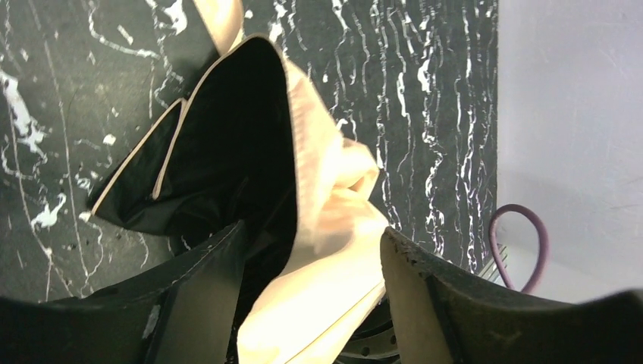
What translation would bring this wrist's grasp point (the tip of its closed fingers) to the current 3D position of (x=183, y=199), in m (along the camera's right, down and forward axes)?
(-0.091, -0.008, 0.083)

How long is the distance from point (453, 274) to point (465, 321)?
25mm

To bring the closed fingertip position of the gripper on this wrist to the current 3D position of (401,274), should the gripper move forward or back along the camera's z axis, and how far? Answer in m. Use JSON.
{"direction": "back", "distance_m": 0.044}

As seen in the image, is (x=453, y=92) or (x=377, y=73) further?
(x=453, y=92)

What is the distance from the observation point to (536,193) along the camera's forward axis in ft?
2.075

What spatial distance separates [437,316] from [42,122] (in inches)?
8.55

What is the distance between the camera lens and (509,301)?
63 mm

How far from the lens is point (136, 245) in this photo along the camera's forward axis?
22.3cm

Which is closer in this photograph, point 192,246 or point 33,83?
point 33,83

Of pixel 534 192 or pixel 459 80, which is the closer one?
pixel 459 80

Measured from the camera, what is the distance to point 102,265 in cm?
21.0

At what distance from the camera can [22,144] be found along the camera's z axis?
17.5cm

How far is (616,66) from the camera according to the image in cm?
47.8

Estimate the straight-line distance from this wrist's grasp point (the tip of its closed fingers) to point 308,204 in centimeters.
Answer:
1.3

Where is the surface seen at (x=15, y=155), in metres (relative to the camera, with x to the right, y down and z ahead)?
(-0.161, -0.016, 0.174)

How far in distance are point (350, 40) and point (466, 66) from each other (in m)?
0.255

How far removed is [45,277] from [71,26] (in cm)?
14.6

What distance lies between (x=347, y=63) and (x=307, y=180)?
209mm

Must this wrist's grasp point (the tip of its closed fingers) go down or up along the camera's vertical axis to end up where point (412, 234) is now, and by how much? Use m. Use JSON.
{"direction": "down", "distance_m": 0.052}

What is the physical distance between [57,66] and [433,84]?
1.310ft

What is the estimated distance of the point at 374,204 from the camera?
0.393 m

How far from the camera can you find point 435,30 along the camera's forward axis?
42.0 cm

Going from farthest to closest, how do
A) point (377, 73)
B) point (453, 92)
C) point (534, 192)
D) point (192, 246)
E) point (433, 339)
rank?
point (534, 192) → point (453, 92) → point (377, 73) → point (192, 246) → point (433, 339)

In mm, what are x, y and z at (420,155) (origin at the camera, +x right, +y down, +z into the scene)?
(141, -40, 441)

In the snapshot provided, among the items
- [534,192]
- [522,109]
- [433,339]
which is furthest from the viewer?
[534,192]

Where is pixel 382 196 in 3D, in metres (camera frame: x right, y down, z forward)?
(0.081, 0.013, 0.400)

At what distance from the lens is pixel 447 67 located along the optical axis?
1.486ft
